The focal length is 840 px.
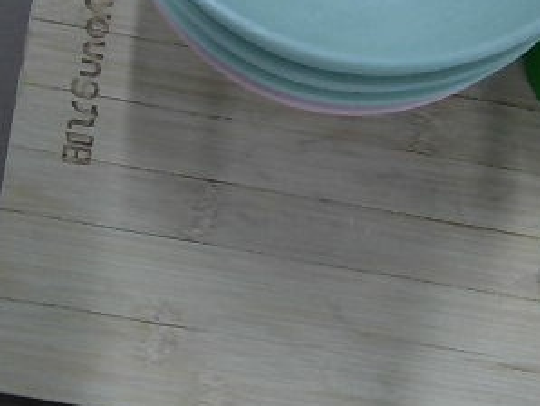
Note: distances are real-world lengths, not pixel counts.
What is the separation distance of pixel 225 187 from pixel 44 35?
82 millimetres

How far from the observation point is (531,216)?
0.302m

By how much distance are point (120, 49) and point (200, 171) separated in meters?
0.051

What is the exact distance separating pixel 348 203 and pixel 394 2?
8.4 centimetres

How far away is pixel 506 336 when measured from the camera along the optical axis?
11.88 inches

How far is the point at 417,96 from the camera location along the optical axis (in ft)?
0.725

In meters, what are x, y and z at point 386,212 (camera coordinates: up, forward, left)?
(-0.004, 0.300, -0.042)

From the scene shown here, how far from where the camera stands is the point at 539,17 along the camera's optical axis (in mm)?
191

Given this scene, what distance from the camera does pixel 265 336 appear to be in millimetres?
299

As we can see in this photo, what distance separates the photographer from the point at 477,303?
0.301 m

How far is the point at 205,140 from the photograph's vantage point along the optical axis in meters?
0.297

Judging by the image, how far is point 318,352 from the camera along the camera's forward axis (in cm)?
30.0

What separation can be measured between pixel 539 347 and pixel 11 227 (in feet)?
0.635

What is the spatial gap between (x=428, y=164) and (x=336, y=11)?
0.278ft

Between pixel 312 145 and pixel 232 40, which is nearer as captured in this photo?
pixel 232 40

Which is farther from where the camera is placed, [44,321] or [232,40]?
[44,321]

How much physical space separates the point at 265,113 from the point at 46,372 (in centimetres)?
12.0

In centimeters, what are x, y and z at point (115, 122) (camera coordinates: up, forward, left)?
(2.8, 29.6, 5.4)

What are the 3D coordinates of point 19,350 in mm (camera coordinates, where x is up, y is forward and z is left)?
(-52, 297, 89)

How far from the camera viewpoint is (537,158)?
301 millimetres

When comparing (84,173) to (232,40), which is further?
(84,173)
